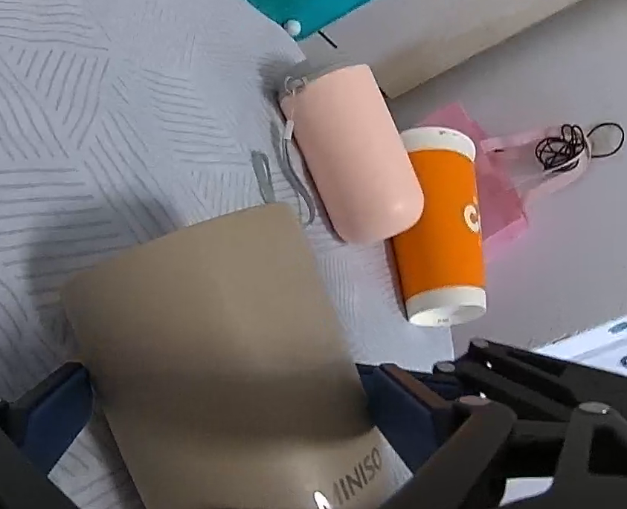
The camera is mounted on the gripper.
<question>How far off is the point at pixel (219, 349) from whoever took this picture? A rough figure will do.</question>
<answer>5 inches.</answer>
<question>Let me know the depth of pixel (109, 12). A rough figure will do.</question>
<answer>9 inches.</answer>
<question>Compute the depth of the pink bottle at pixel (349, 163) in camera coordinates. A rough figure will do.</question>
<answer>13 inches.</answer>
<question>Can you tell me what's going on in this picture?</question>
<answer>A gripper's dark jaws are on either side of a beige MINISO item above a pale patterned cloth, with a pink cylindrical object with a strap, an orange and white cup and a pink bag-like item nearby.</answer>
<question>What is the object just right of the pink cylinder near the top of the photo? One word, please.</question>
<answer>Cup</answer>
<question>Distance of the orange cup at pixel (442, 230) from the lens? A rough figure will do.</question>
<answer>16 inches.</answer>
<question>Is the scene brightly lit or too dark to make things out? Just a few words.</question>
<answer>Fairly bright, with soft shadows</answer>
